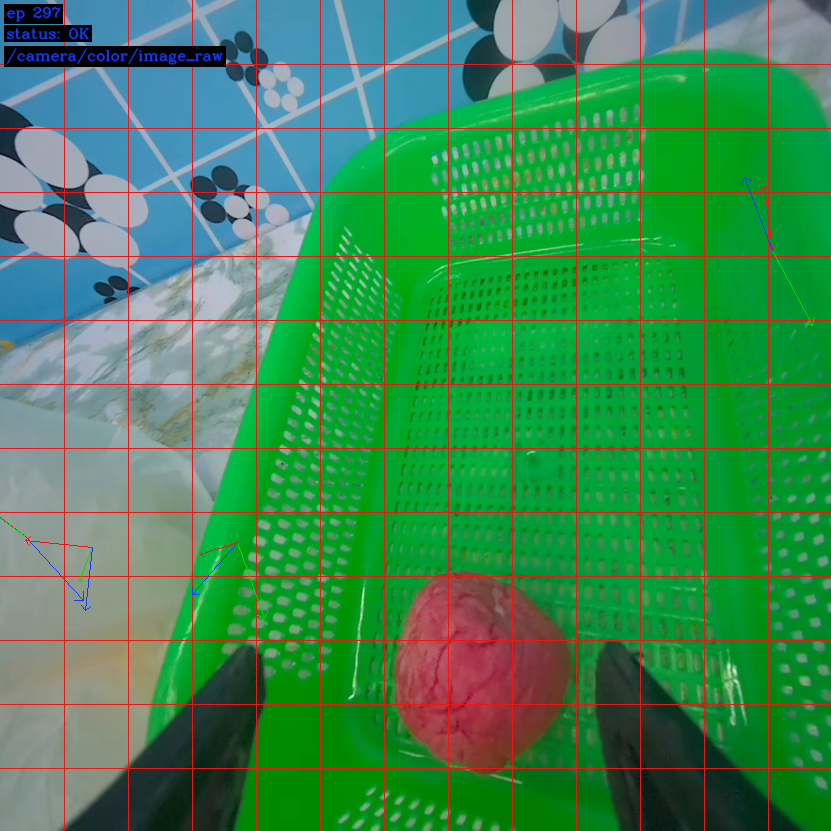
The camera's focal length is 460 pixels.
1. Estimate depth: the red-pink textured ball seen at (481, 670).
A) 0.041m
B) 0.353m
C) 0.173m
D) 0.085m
C
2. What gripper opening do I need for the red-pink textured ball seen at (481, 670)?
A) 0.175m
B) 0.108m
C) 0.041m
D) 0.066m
D
